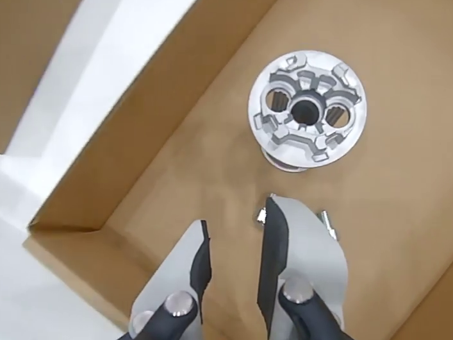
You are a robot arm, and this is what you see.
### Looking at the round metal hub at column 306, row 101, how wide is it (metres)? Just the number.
0.060

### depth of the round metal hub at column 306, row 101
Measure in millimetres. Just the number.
152

